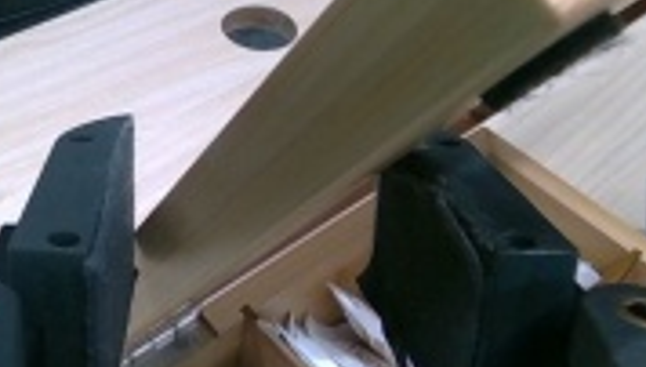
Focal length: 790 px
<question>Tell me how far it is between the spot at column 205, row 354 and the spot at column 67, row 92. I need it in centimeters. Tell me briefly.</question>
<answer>That's roughly 23.6 cm.</answer>
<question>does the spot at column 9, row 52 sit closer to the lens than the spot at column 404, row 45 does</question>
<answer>no</answer>
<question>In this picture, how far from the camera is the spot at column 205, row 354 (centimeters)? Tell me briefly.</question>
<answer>Looks like 26.4 cm.</answer>
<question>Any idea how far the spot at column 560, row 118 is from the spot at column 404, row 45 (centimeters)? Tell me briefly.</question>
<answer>Just about 44.7 cm.</answer>
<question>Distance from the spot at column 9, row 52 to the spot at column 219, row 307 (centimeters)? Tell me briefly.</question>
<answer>Approximately 27.3 cm.</answer>
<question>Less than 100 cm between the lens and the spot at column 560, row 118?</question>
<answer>yes</answer>
